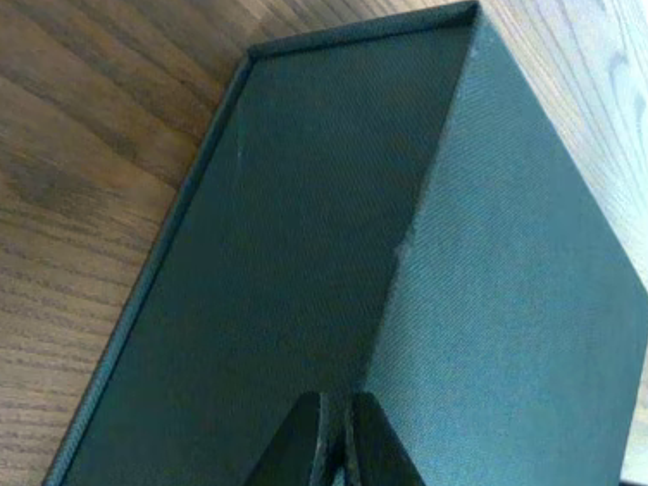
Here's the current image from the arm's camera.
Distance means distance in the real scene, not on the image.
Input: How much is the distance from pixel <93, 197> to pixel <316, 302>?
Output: 6.8 cm
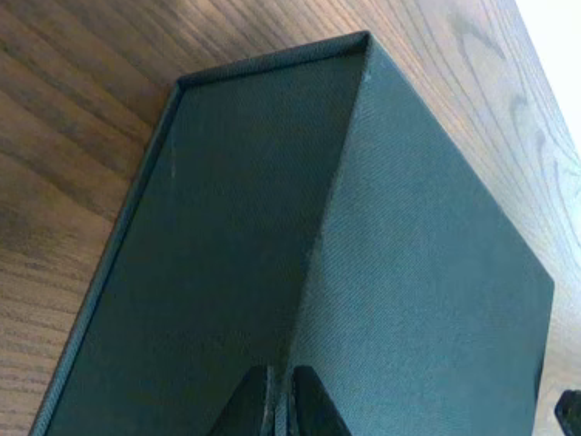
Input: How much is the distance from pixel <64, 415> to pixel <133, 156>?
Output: 8.2 cm
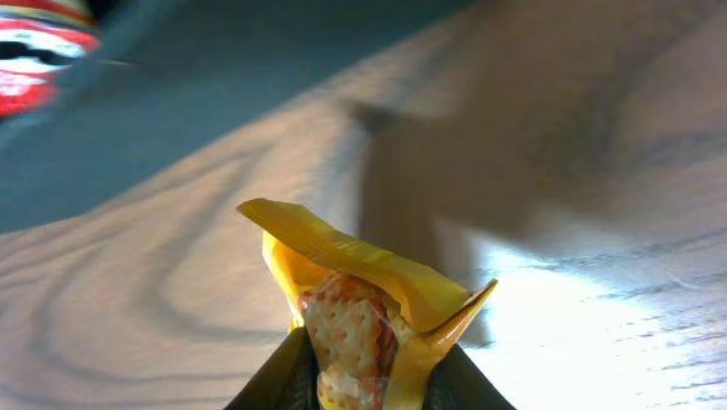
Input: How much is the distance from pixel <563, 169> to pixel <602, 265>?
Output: 3.0 cm
